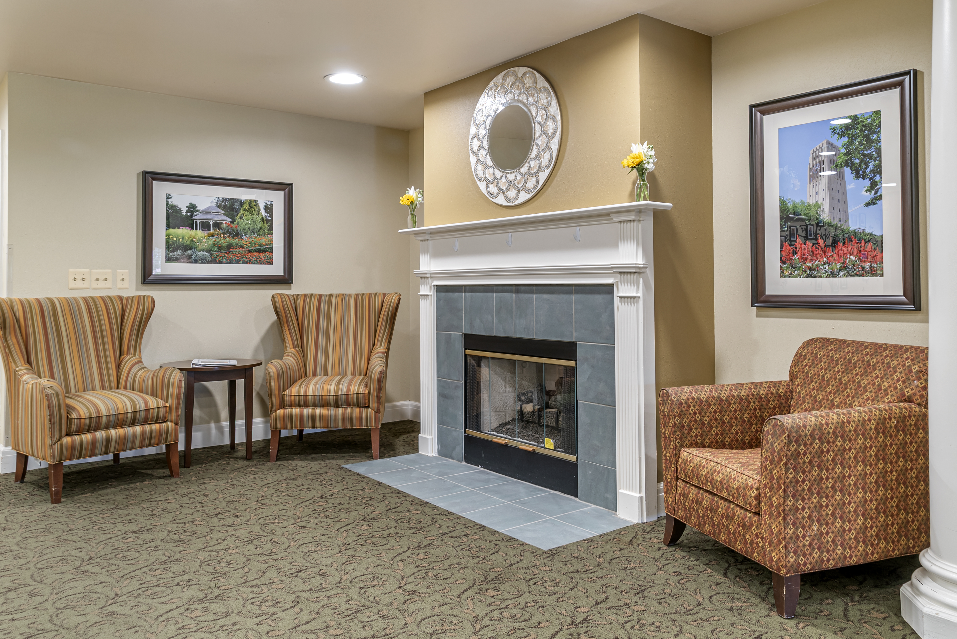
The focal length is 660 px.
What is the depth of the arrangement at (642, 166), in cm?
316.5
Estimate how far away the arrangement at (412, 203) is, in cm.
460.0
